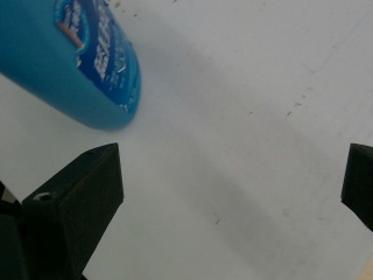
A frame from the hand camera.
1. Let me know the depth of the bottle @ x=55, y=57.
13.0 cm
2. How far back from the lens is point x=196, y=14?
23.3 cm
3. How much distance separates the camera from point x=224, y=73?
21.6 cm
4. I need the actual distance from point x=224, y=73 to the bottle @ x=55, y=57, not the on-screen one.
13.1 cm
